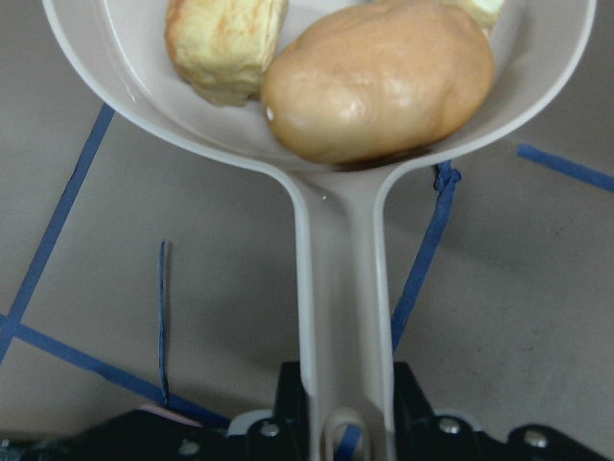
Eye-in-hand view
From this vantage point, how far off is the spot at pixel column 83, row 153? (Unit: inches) 12.0
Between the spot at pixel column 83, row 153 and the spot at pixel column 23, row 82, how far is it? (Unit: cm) 7.0
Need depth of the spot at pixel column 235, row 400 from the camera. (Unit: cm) 28.4
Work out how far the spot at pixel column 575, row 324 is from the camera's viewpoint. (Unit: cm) 27.9
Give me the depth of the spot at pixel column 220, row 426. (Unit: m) 0.282
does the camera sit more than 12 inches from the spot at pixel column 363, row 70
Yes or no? No
